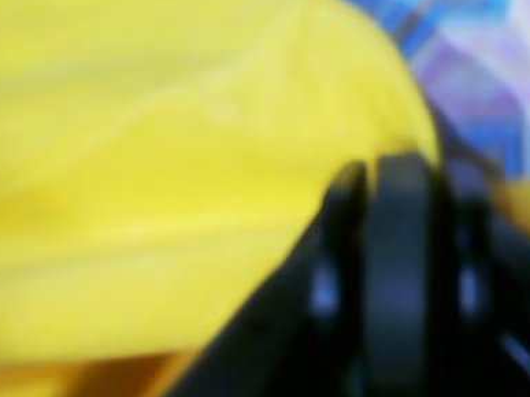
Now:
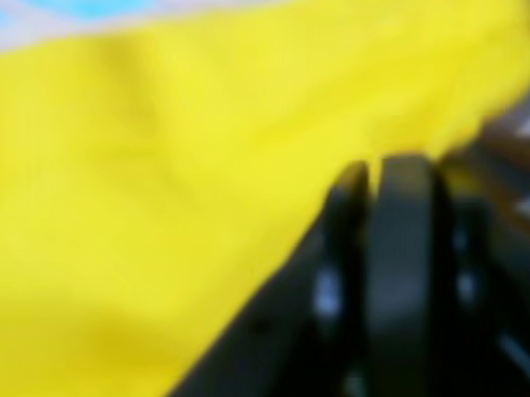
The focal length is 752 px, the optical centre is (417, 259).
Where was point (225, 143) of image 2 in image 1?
out of view
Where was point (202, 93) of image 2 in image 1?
out of view
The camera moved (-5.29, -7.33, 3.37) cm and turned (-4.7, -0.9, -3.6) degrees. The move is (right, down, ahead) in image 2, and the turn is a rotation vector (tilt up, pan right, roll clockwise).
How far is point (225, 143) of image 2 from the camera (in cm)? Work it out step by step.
In image 1: out of view, so can't triangulate
Depth ≈ 14.2 cm
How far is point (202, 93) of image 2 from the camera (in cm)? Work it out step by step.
In image 1: out of view, so can't triangulate
Depth ≈ 14.3 cm
